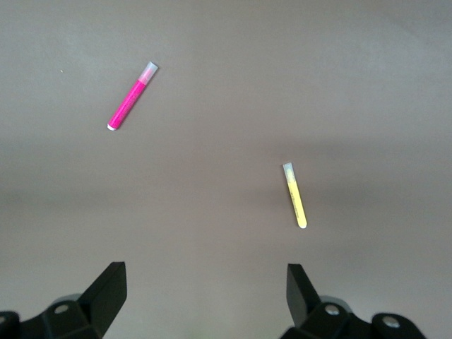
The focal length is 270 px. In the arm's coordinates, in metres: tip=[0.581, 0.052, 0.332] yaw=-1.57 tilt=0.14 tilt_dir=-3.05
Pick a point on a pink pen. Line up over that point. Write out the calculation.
Pink pen: pixel (138, 87)
Going straight down, the gripper lands at: (217, 157)
Gap right in the image ≈ -0.125 m
Gap up in the image ≈ 0.120 m
Image right, in the arm's axes = (cos(yaw), sin(yaw)) = (cos(-1.57), sin(-1.57)) = (0.001, -1.000)
Image up, in the arm's axes = (-sin(yaw), cos(yaw)) = (1.000, 0.001)
Move = gap right × image right + gap up × image up = -0.125 × (0.001, -1.000) + 0.120 × (1.000, 0.001) = (0.120, 0.125) m
New position = tip + move = (0.581, 0.052) + (0.120, 0.125) = (0.701, 0.177) m
Length of the move = √(0.120² + 0.125²) = 0.173 m
Lined up before moving (within 0.02 m)? 0.173 ≥ 0.02, so no
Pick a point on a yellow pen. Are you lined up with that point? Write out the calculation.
Yellow pen: pixel (294, 191)
Going straight down, the gripper lands at: (217, 157)
Gap right in the image ≈ 0.140 m
Gap up in the image ≈ -0.065 m
Image right, in the arm's axes = (cos(yaw), sin(yaw)) = (cos(-1.57), sin(-1.57)) = (0.001, -1.000)
Image up, in the arm's axes = (-sin(yaw), cos(yaw)) = (1.000, 0.001)
Move = gap right × image right + gap up × image up = 0.140 × (0.001, -1.000) + (-0.065) × (1.000, 0.001) = (-0.065, -0.140) m
New position = tip + move = (0.581, 0.052) + (-0.065, -0.140) = (0.516, -0.088) m
Length of the move = √((-0.065)² + (-0.140)²) = 0.154 m
Lined up (within 0.02 m)? 0.154 ≥ 0.02, so no
